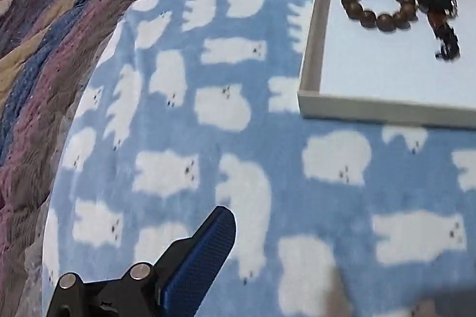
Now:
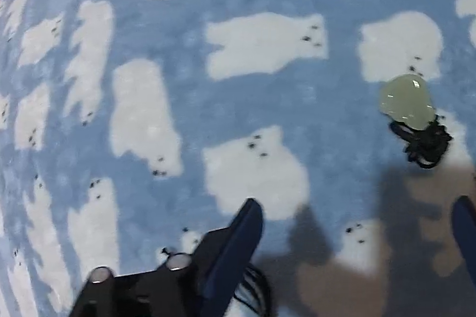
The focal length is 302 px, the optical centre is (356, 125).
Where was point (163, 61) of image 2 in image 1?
[333, 242]
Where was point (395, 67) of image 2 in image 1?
out of view
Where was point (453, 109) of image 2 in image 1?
out of view
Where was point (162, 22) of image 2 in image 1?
[328, 206]
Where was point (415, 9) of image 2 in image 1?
out of view
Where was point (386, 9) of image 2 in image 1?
out of view
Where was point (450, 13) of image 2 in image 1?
out of view
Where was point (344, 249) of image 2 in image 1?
out of view
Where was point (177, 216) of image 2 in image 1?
out of view
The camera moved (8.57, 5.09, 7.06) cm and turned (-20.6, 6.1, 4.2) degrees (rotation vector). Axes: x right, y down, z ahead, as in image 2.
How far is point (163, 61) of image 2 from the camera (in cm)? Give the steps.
Match in image 1: (333, 242)
Lens distortion: too large to triangulate
Depth ≈ 16.1 cm
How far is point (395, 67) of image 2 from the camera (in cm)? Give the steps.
Match in image 1: out of view, so can't triangulate
Depth ≈ 18.3 cm
